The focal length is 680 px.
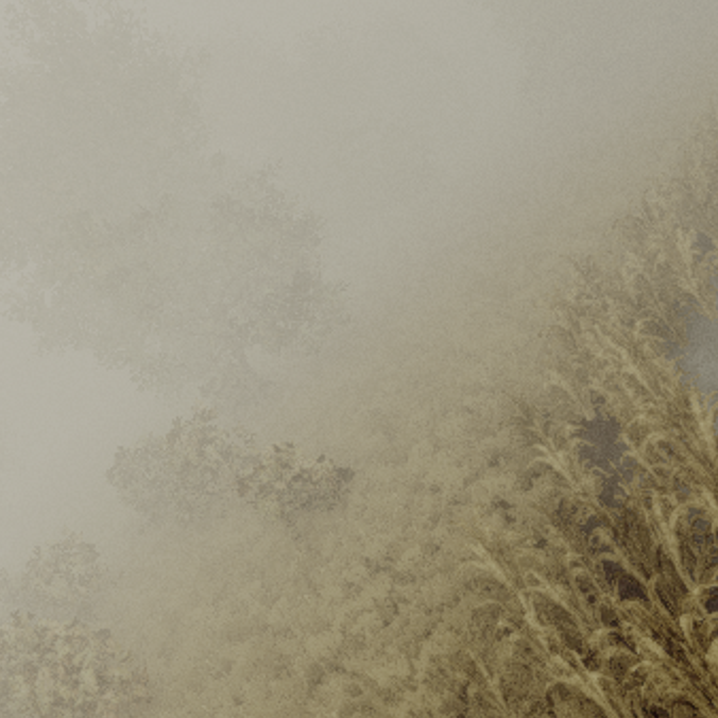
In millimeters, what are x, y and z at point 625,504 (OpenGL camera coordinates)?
(2632, -1501, -7366)

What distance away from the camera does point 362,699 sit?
9066 millimetres

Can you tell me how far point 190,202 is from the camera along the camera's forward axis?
30964mm

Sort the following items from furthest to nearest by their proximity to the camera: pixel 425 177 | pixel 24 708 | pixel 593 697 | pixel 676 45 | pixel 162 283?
1. pixel 425 177
2. pixel 676 45
3. pixel 162 283
4. pixel 24 708
5. pixel 593 697

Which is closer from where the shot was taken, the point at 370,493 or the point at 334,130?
the point at 370,493

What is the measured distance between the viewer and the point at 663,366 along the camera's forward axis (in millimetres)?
10769

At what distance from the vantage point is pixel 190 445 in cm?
1841

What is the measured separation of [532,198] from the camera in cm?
3021

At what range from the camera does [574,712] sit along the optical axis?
6.82 m

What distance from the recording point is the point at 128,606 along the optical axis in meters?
16.9

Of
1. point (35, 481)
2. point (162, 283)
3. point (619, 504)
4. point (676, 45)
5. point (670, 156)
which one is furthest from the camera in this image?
point (35, 481)

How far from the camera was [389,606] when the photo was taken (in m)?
11.1

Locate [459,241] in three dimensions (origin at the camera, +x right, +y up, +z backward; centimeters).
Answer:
(427, 524, -3201)

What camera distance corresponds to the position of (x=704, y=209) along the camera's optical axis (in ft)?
50.4

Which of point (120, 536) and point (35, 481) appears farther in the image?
point (35, 481)

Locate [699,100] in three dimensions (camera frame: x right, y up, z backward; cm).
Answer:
(1106, 853, -2512)

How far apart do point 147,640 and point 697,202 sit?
586 inches

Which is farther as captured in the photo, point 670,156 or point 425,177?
point 425,177
